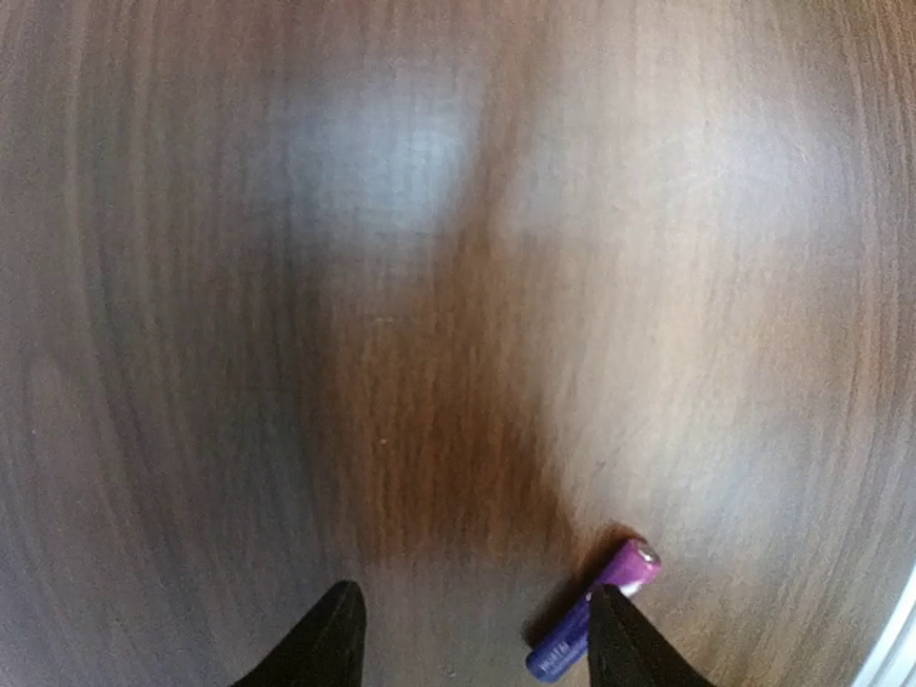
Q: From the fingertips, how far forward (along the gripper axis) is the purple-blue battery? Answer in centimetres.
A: The purple-blue battery: 0.9 cm.
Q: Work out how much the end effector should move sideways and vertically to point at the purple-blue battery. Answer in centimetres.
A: 3.7 cm to the right and 0.1 cm up, roughly.
